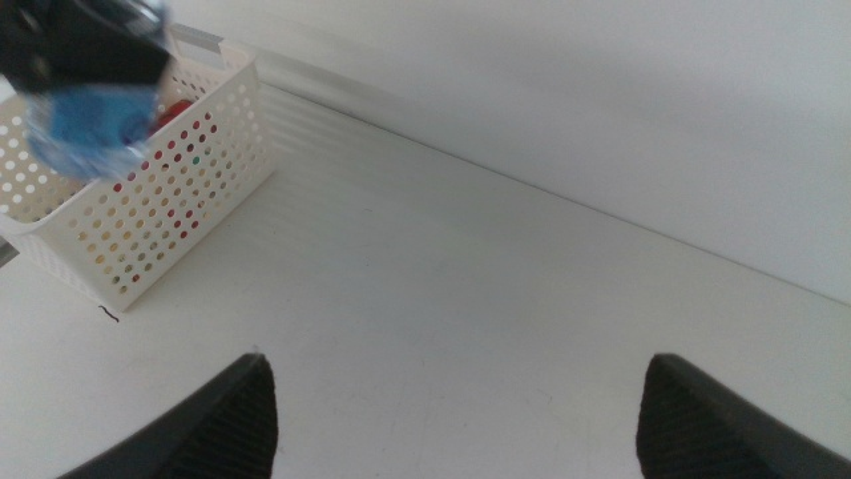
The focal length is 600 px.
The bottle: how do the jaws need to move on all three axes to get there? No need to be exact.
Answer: left 19 centimeters, then up 2 centimeters, then forward 22 centimeters
